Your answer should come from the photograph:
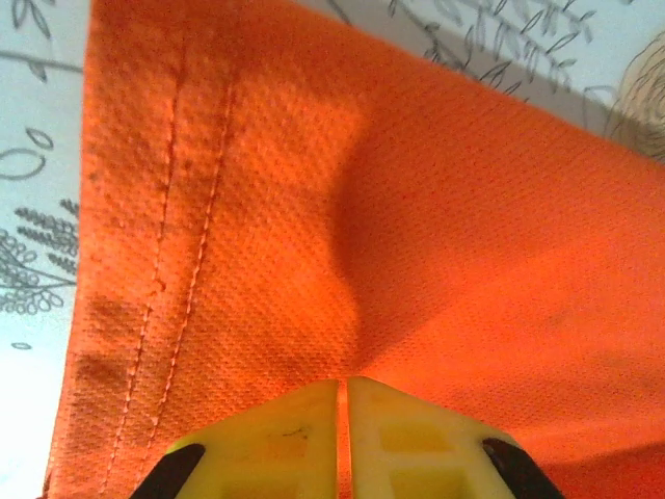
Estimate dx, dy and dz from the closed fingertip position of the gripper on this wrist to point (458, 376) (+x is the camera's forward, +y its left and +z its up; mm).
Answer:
(16, -32, 0)

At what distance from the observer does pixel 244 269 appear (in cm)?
7.9

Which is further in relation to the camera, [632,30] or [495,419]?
[495,419]

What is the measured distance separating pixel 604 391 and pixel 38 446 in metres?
0.15

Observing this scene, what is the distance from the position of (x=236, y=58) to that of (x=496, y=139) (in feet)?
0.17

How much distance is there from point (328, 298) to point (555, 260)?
5.8cm

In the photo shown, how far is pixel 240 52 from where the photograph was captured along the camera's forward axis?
0.213ft

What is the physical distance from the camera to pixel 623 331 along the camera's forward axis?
0.12m

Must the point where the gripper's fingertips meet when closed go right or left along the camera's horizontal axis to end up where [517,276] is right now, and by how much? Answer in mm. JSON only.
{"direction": "right", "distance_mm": 43}

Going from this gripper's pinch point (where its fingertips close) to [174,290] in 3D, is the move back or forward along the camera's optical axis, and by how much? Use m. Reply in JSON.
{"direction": "back", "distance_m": 0.017}

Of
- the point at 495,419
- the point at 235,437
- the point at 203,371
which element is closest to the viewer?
the point at 235,437

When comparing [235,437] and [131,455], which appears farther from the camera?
[131,455]

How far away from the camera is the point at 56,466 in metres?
0.09

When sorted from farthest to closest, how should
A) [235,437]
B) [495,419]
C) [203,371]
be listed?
[495,419], [203,371], [235,437]

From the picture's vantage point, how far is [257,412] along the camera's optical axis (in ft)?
0.24

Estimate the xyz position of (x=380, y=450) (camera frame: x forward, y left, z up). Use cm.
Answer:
(6.2, -0.7, -3.1)

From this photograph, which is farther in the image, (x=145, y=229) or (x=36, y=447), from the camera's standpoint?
(x=36, y=447)

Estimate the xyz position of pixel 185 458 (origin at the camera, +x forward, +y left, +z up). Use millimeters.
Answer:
(60, 23, -31)

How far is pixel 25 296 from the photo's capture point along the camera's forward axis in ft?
0.25

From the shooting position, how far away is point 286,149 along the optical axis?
0.237ft

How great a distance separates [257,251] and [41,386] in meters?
0.06

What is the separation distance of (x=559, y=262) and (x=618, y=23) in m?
0.05

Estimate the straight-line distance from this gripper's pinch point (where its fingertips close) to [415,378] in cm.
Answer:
2.3

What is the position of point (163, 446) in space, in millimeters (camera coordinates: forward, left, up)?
(93, 40, -46)

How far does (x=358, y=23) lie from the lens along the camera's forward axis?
7.4 centimetres

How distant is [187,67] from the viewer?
0.06 metres
